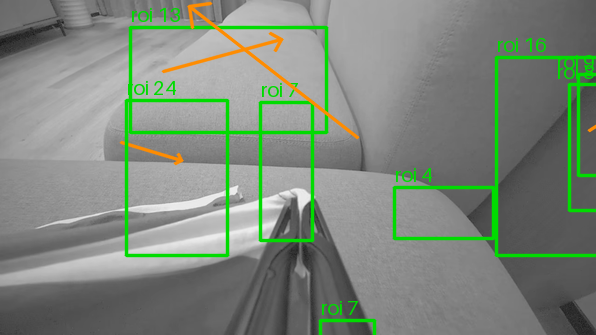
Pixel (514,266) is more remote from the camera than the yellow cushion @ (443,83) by 0.126 meters.
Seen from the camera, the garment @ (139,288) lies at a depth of 0.165 meters.
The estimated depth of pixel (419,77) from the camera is 0.361 meters.
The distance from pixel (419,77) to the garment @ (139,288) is 0.444 meters.
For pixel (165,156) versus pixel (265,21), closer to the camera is pixel (165,156).
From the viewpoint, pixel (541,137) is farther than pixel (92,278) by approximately 0.260 meters.
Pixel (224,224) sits 0.196 meters from the camera.
